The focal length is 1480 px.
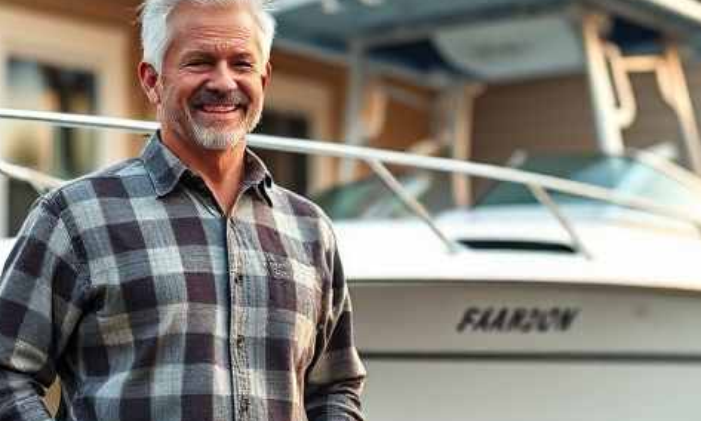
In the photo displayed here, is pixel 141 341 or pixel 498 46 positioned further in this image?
pixel 498 46

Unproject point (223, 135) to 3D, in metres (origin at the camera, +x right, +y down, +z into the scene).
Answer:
(-0.20, -0.12, 2.35)

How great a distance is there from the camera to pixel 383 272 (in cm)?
435

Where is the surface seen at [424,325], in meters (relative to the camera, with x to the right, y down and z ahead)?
(0.23, 0.36, 4.59)

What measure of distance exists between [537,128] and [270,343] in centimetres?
924

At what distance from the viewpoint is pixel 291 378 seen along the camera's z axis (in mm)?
2390

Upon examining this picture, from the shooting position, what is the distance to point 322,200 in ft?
19.4

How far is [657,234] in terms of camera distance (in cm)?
542

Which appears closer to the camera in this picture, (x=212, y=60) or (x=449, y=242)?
(x=212, y=60)

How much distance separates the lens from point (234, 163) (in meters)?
2.45

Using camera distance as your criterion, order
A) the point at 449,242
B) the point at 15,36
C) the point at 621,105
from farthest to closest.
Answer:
the point at 15,36 → the point at 621,105 → the point at 449,242

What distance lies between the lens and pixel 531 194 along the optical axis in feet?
18.4

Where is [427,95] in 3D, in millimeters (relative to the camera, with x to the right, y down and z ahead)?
(413, -615, 7934)

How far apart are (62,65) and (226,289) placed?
21.2ft

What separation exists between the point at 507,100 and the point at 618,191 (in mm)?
6117

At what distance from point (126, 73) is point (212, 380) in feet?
22.2

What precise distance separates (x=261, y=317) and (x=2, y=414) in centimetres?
42

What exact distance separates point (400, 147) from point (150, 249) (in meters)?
8.55

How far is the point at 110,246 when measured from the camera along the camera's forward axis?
2.28 meters

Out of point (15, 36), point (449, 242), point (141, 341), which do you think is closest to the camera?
point (141, 341)

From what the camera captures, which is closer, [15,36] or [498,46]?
[498,46]

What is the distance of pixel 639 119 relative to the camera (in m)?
11.7

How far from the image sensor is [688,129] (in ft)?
22.5
